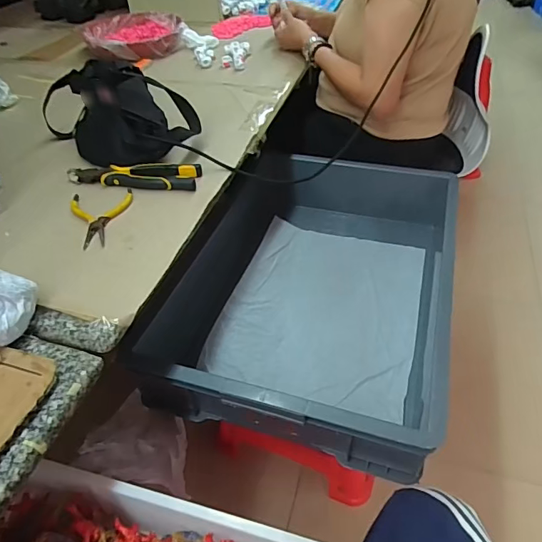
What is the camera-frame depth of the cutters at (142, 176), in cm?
67.1
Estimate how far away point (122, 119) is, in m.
0.677
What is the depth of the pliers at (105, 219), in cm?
59.9
